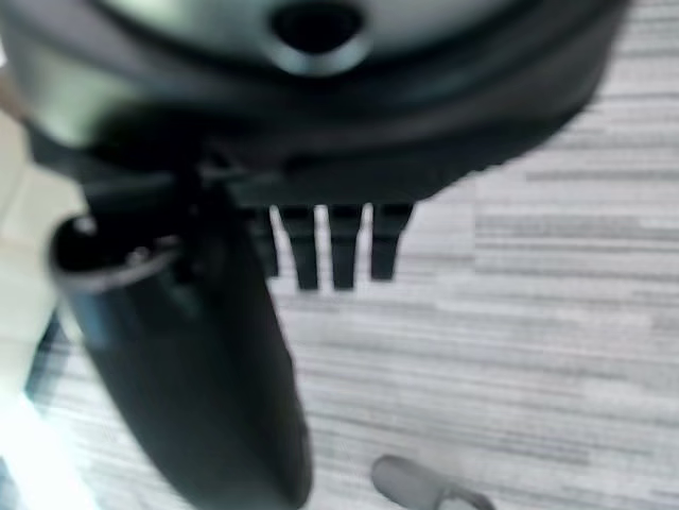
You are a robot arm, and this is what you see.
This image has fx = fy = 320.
Query: I'd like the distance from the camera to the spot at (x=514, y=482). Measure in m.
Result: 0.494
Query: Need depth of the spot at (x=154, y=393) from the camera. Measure in m.
Result: 0.061
Query: the camera and the spot at (x=498, y=309) more than 0.7 metres apart? (yes/no)
Result: no
